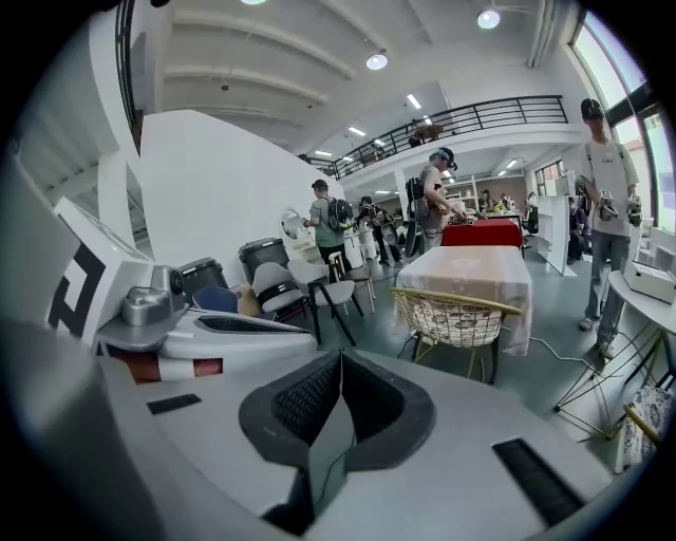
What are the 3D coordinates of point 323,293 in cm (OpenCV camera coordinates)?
(-12.8, 16.3, 117.2)

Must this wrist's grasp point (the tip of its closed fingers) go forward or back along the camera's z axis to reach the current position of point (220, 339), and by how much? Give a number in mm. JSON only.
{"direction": "back", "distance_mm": 40}

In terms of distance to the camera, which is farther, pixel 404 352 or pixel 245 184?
pixel 245 184

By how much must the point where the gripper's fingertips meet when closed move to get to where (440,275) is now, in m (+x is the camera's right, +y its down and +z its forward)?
(0.478, -0.035, 0.573)

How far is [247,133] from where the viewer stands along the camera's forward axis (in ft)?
6.911

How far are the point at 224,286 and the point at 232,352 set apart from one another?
77.14 inches

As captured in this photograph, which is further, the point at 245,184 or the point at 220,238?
the point at 245,184

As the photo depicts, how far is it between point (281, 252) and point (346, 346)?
1.357m

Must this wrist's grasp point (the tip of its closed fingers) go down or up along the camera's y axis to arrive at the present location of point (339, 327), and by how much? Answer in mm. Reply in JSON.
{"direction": "down", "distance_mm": 529}

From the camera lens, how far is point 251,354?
0.071 m

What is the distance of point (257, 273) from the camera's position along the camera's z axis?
1.609m

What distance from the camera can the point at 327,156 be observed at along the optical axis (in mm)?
4917

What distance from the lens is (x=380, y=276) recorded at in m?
2.762

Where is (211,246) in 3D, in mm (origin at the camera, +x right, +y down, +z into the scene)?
(-1702, -325, 1753)

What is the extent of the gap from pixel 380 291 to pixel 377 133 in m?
5.253

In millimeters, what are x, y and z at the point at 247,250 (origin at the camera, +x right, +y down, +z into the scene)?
(-1097, -241, 1711)

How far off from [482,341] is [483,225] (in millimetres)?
1281

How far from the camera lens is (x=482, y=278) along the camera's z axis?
1.764ft

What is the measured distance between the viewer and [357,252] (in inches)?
138.82

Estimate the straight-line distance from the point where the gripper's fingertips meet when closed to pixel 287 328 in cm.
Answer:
4.3

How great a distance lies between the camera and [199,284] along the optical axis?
128.0 cm

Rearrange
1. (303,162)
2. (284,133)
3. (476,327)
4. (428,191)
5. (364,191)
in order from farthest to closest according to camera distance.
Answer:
1. (364,191)
2. (284,133)
3. (303,162)
4. (428,191)
5. (476,327)

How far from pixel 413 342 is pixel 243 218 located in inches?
103.89

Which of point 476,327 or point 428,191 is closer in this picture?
point 476,327

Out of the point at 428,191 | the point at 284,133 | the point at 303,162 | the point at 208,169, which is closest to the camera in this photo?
the point at 428,191

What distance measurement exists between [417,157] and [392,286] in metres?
3.773

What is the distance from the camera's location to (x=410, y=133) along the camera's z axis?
3610 millimetres
